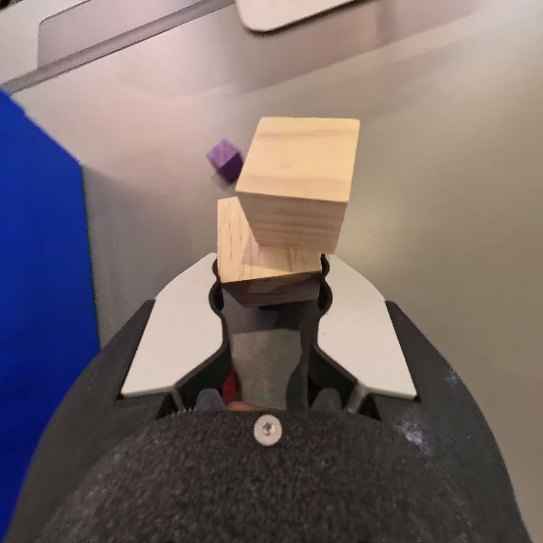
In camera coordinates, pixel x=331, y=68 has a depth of 20.8 cm.
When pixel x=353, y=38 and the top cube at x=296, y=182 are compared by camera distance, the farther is pixel x=353, y=38.
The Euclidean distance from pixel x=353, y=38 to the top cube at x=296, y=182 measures 24.4 cm.
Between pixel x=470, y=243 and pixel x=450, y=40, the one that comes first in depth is pixel x=470, y=243.
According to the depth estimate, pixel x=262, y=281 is 11.1 cm from the camera.
